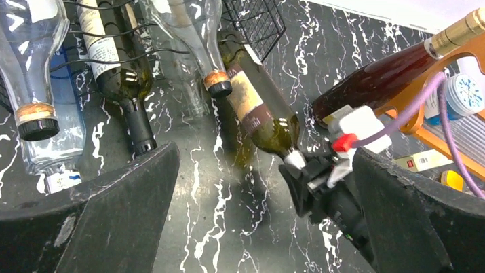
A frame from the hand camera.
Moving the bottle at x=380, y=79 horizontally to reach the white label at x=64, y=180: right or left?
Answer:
left
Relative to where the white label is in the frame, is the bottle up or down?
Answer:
up
